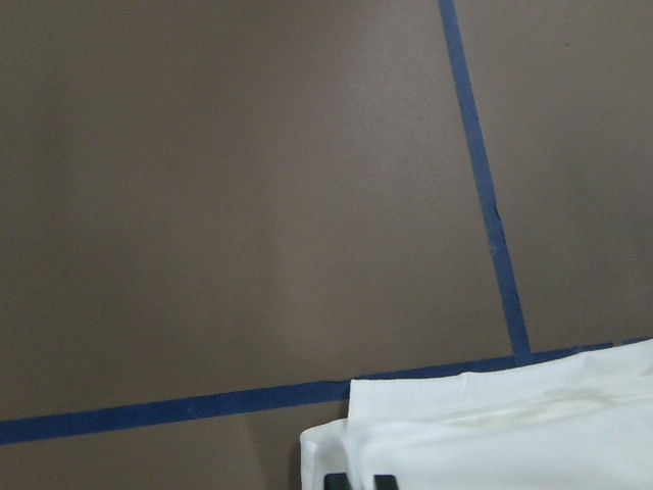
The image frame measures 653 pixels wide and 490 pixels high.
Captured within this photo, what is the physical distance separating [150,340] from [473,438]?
158 millimetres

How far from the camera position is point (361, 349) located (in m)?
0.23

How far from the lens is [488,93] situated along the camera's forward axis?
0.919ft

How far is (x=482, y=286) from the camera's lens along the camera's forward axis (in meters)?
0.25

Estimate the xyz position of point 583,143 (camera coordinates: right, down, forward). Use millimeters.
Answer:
(151, -61, 279)

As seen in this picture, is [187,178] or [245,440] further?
[187,178]

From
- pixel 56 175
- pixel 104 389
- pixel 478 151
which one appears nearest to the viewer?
pixel 104 389

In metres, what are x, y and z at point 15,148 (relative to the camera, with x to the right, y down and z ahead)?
(-0.157, -0.050, 0.239)

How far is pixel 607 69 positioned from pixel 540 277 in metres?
0.14

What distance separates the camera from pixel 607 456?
0.23 metres

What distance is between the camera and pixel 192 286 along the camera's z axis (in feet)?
0.76

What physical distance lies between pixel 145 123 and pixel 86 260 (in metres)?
0.08

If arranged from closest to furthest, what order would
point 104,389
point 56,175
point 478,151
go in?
1. point 104,389
2. point 56,175
3. point 478,151

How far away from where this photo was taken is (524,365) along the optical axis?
24.2 centimetres

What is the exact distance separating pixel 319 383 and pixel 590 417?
5.22 inches

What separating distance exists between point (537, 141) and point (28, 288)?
0.28 metres

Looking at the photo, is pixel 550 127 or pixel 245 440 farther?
pixel 550 127

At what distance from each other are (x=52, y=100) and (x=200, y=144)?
0.08 meters

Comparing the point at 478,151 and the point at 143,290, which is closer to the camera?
the point at 143,290

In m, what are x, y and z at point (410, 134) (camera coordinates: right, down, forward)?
(0.047, -0.064, 0.267)

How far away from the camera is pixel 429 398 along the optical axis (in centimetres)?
22.7

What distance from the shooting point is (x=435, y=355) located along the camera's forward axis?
9.34 inches

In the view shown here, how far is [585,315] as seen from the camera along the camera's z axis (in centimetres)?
25.2
